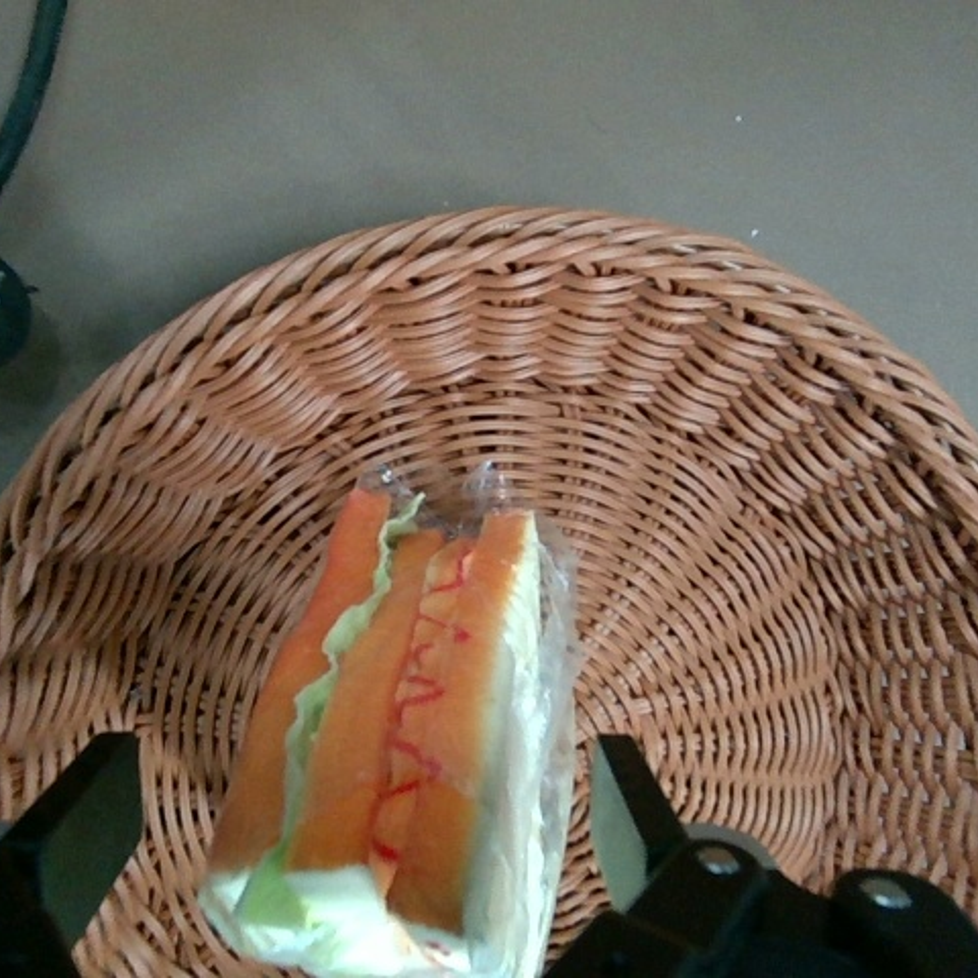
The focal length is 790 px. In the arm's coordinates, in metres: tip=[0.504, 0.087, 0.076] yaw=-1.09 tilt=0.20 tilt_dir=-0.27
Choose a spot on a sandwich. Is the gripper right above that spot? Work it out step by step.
Sandwich: at (396, 765)
Where the gripper would land: (372, 752)
Error right in the image ≈ 0.002 m
Error up in the image ≈ 0.009 m
Image right, in the arm's axes = (cos(yaw), sin(yaw)) = (cos(-1.09), sin(-1.09)) = (0.462, -0.887)
Image up, in the arm's axes = (-sin(yaw), cos(yaw)) = (0.887, 0.462)
Move = error right × image right + error up × image up = 0.002 × (0.462, -0.887) + 0.009 × (0.887, 0.462) = (0.009, 0.002) m
Goal = tip + move = (0.504, 0.087) + (0.009, 0.002) = (0.513, 0.089) m
Distance to move = √(0.009² + 0.002²) = 0.009 m
Lined up (within 0.02 m)? 0.009 < 0.02, so yes
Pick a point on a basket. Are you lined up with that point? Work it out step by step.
Basket: at (752, 512)
Where the gripper would land: (372, 752)
Error right in the image ≈ 0.120 m
Error up in the image ≈ 0.046 m
Image right, in the arm's axes = (cos(yaw), sin(yaw)) = (cos(-1.09), sin(-1.09)) = (0.462, -0.887)
Image up, in the arm's axes = (-sin(yaw), cos(yaw)) = (0.887, 0.462)
Move = error right × image right + error up × image up = 0.120 × (0.462, -0.887) + 0.046 × (0.887, 0.462) = (0.096, -0.085) m
Goal = tip + move = (0.504, 0.087) + (0.096, -0.085) = (0.600, 0.002) m
Distance to move = √(0.096² + (-0.085)²) = 0.128 m
Lined up (within 0.02 m)? 0.128 ≥ 0.02, so no
